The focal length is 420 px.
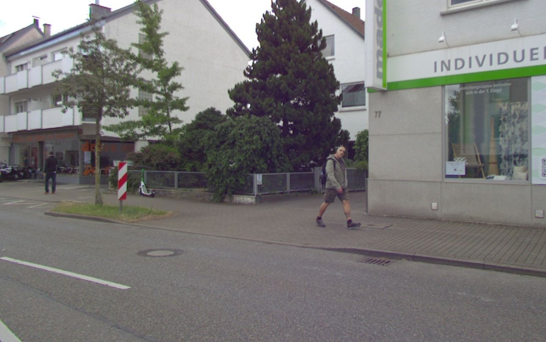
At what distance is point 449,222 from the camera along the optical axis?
30.5 ft

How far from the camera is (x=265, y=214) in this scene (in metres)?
11.2

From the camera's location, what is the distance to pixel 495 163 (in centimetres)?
981

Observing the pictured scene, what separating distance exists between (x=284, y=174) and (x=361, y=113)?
691 cm

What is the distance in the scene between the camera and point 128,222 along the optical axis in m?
10.8

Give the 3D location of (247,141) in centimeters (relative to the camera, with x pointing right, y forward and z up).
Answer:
(-82, 1376, 93)

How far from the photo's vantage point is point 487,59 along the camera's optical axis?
8990 mm

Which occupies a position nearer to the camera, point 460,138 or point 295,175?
point 460,138

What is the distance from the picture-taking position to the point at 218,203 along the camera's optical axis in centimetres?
1412

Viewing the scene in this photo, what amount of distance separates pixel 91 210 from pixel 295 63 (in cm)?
840

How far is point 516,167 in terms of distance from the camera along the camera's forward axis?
9.25 m

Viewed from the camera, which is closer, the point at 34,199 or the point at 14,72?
the point at 34,199

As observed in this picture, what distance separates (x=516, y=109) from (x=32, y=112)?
30.8 m

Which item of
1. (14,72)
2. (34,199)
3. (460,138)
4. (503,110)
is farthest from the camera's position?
(14,72)

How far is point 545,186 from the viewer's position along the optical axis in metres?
8.44

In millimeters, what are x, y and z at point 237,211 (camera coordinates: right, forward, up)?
(-978, 11901, -1106)

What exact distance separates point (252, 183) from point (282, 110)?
2.73m

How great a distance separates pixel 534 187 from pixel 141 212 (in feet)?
31.2

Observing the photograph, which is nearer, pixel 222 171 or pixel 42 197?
pixel 222 171

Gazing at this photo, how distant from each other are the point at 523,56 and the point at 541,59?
14.3 inches

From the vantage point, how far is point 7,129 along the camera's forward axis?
98.3 feet

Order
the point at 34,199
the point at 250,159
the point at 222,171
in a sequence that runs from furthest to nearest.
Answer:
the point at 34,199
the point at 222,171
the point at 250,159

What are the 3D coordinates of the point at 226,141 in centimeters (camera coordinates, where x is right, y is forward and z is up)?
(-159, 1453, 100)
